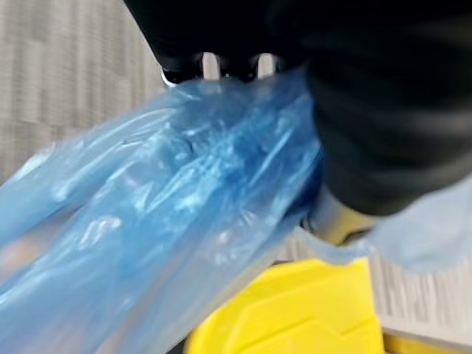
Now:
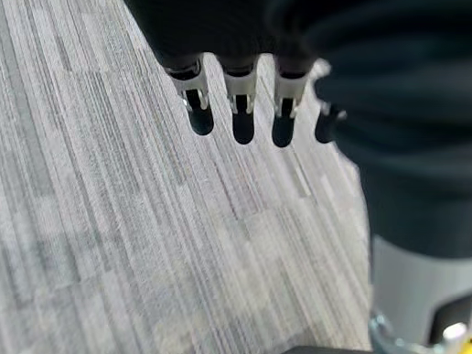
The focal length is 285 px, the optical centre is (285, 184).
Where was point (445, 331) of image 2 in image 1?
moved
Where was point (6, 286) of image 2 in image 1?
out of view
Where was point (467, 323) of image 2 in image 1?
moved
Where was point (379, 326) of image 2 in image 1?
moved
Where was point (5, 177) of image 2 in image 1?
out of view
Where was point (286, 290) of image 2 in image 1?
hidden
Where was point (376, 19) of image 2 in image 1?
on the gripper
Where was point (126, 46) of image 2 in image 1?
out of view
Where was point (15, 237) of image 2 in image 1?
out of view
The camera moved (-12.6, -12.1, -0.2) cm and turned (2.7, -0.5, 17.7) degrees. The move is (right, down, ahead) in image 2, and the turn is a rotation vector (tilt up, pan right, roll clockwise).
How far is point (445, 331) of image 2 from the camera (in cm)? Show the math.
In image 1: it moved, so can't triangulate
Depth by eye ~ 11.3 cm
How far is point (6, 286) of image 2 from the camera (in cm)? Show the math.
In image 1: out of view, so can't triangulate
Depth by eye ~ 41.4 cm
